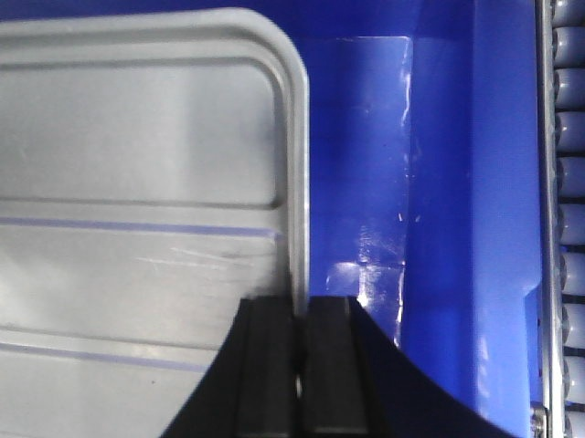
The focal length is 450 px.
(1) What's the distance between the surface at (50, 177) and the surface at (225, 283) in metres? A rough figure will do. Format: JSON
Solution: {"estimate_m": 0.06}
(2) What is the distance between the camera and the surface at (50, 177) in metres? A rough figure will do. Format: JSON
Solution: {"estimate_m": 0.14}
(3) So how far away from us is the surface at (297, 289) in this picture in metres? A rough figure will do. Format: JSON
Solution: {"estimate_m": 0.12}
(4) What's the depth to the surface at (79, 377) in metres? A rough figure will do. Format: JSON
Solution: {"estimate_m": 0.15}
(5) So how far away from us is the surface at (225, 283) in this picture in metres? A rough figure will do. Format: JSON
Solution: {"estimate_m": 0.13}
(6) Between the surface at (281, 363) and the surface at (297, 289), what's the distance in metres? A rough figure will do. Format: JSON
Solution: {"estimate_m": 0.03}
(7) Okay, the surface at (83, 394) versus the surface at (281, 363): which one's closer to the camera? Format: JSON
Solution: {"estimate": "surface at (281, 363)"}
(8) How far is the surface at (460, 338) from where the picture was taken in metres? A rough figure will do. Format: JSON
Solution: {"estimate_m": 0.15}
